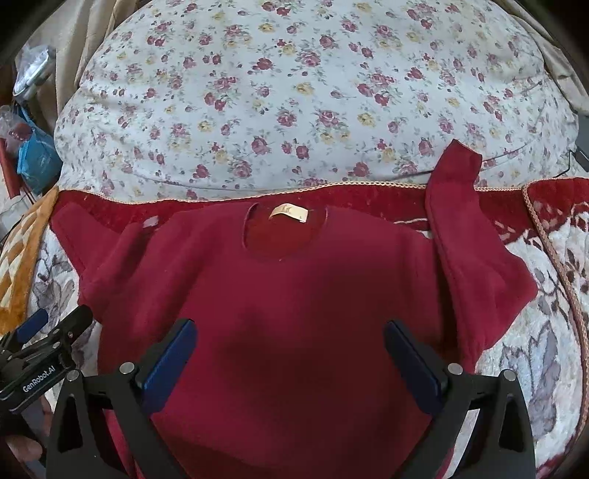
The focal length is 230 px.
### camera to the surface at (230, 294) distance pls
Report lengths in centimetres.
Approx. 19.7 cm

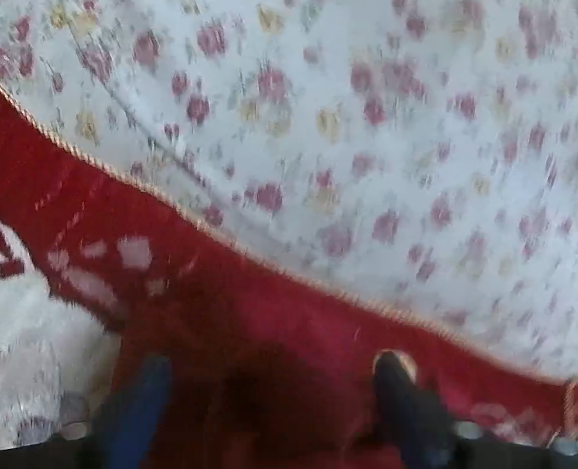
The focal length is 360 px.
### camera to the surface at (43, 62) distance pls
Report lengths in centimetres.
Approx. 23.4 cm

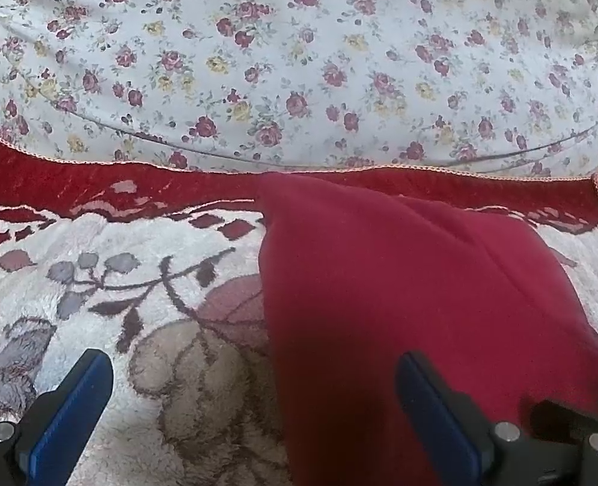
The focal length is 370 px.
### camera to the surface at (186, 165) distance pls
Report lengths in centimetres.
Approx. 43.2 cm

